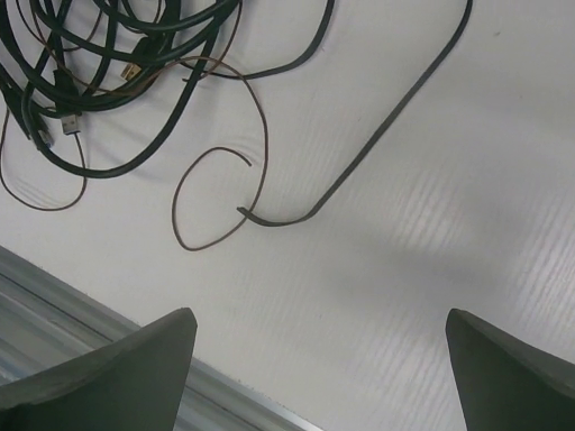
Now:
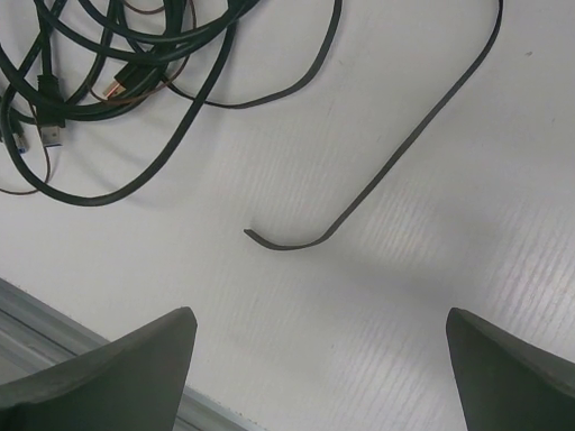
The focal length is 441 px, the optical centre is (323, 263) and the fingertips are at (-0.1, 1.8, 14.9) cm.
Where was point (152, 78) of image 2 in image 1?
[148, 73]
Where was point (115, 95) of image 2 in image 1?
[122, 84]
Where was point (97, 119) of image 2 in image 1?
[108, 107]
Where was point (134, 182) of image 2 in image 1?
[138, 157]
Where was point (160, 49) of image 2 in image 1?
[158, 49]
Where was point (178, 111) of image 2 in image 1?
[176, 93]
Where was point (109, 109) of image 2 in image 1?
[118, 98]
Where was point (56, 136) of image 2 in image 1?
[74, 124]
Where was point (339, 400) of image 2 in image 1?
[350, 375]
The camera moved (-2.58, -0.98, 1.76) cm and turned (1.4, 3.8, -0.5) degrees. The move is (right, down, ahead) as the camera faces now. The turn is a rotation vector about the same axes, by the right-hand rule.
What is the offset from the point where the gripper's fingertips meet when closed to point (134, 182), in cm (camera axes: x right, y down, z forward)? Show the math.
In image 1: (138, 157)
Lens distortion: small
Corrected for the turn = (138, 157) rotated by (-1.4, -3.8, 0.5) degrees = (105, 163)
Shift in x = 105 − 134 = -29 px
Pixels from centre = 105 − 323 = -218 px
Depth = (focal length × move right − pixels from centre × move ahead) / shift = (441 × (-2.58) − (-218) × 1.76) / (-29) = (-1137.78 − (-383.68)) / (-29) = -754.1 / (-29) = 26.0 cm
Right of the camera = (x − centre x) × depth / focal length = (134 − 323) × 26.0 / 441 = -11.1 cm
Down from the camera = (y − centre y) × depth / focal length = (182 − 263) × 26.0 / 441 = -4.8 cm
From the fingertips = (right, down, depth) − fingertips = (-11.1, -4.8, 26.0) − (-0.1, 1.8, 14.9) = (-11.0, -6.6, 11.1) cm
Between the fingers? no
